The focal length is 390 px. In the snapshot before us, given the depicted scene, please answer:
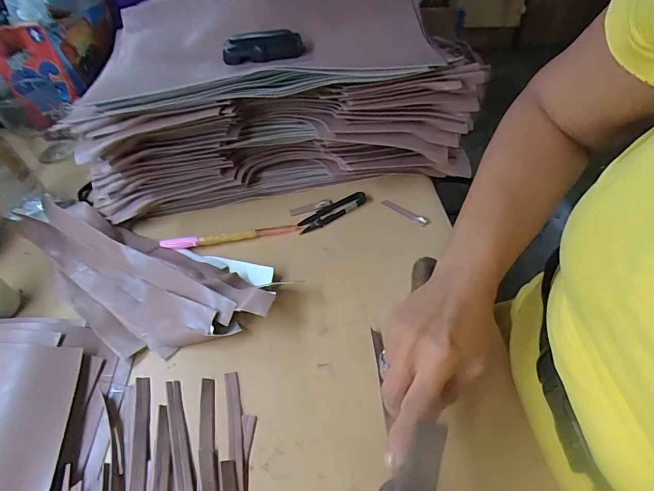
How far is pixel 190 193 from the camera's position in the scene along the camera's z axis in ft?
1.633

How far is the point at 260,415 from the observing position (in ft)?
1.084

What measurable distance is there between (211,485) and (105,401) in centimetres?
13.0

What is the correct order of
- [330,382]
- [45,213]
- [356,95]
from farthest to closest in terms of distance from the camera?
[45,213] → [356,95] → [330,382]

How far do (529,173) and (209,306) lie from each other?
0.306 m

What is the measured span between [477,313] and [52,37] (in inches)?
26.91

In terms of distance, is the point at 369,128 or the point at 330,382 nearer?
the point at 330,382

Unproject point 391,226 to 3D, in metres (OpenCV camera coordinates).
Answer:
(0.079, -0.023, 0.468)

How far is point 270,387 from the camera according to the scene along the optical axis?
1.136 feet

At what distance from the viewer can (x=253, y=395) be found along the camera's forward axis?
343 mm

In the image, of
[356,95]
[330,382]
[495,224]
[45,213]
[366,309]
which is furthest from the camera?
[45,213]

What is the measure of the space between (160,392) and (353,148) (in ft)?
1.147

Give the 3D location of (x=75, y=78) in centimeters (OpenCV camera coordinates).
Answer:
(-38.9, -25.9, 61.5)

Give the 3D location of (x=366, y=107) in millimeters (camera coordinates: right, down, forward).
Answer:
(47, -162, 453)

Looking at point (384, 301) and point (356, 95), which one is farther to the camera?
point (356, 95)

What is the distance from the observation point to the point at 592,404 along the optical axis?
0.223 metres

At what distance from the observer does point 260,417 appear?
32.9 centimetres

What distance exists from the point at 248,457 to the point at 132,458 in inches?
3.64

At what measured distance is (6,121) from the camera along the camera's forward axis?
0.578 meters

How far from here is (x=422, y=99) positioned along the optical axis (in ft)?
1.482

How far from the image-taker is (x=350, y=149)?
0.502 metres

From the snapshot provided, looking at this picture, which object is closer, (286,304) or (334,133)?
(286,304)

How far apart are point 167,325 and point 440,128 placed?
1.220 feet
